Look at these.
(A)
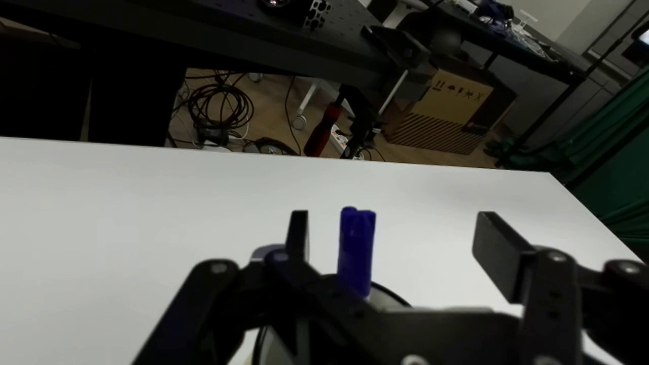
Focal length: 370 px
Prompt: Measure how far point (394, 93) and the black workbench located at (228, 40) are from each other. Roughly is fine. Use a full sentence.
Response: The straight-line distance between point (394, 93) and the black workbench located at (228, 40) is 22cm.

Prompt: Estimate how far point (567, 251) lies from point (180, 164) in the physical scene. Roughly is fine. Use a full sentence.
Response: The vector from point (180, 164) to point (567, 251) has a length of 50cm.

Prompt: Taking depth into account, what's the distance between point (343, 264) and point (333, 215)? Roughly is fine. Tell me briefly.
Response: As the crow flies, point (343, 264) to point (333, 215) is 18cm.

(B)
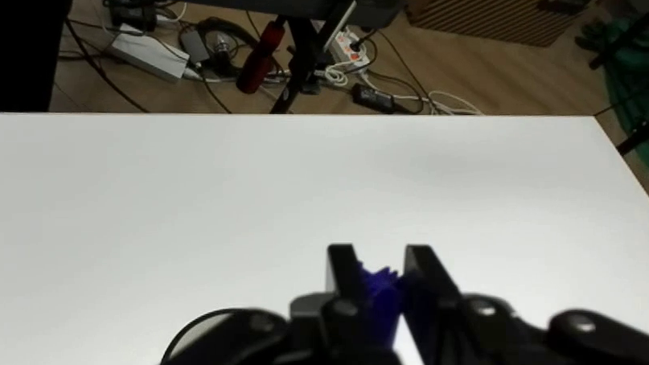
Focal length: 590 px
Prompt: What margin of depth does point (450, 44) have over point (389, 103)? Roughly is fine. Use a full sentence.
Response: Relative to the camera, point (450, 44) is deeper than point (389, 103) by 41cm.

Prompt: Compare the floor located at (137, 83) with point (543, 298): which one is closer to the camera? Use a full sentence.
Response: In the comparison between the floor located at (137, 83) and point (543, 298), the closer to the camera is point (543, 298).

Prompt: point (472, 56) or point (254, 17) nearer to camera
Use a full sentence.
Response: Point (472, 56) and point (254, 17) differ in depth, and the closer of them is point (254, 17).

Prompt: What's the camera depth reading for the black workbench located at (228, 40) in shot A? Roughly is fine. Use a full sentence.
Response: The camera is separated from the black workbench located at (228, 40) in shot A by 34cm.

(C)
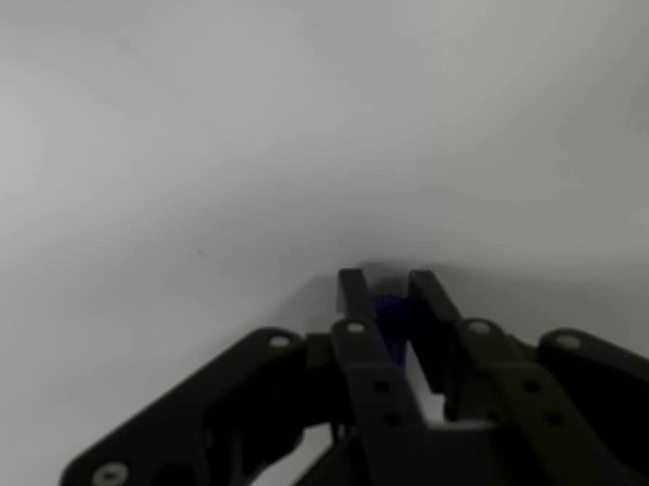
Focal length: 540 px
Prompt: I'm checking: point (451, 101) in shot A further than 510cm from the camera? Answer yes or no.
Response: no

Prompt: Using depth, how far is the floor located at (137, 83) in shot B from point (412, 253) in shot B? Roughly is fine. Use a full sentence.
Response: Point (412, 253) in shot B lies at a distance from the floor located at (137, 83) in shot B of about 140cm.

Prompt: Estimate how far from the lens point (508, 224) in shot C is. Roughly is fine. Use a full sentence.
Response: Point (508, 224) in shot C lies at roughly 18cm from the camera.

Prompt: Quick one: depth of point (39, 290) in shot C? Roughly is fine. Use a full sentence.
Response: As far as I can tell, point (39, 290) in shot C is 18cm from the camera.

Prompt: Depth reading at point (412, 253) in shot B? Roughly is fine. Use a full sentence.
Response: The distance between the lens and point (412, 253) in shot B is 16cm.

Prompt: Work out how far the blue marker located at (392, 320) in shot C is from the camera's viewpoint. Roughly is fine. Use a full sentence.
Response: The z-distance from the camera to the blue marker located at (392, 320) in shot C is 17cm.

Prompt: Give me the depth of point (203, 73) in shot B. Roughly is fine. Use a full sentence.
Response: Point (203, 73) in shot B has a depth from the camera of 158cm.

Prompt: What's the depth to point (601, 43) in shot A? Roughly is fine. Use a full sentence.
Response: The camera sees point (601, 43) in shot A at a depth of 259cm.

